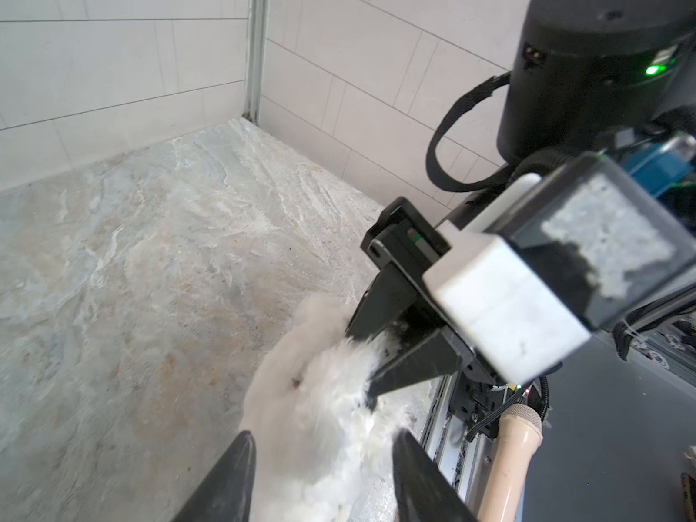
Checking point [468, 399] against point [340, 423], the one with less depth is point [340, 423].
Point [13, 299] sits 32.8 cm from the camera.
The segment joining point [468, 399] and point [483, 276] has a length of 44.3 cm.
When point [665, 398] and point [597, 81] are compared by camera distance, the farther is point [665, 398].
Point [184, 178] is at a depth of 56.7 cm.
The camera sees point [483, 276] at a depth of 7.1 cm.
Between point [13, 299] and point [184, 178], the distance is 32.3 cm.
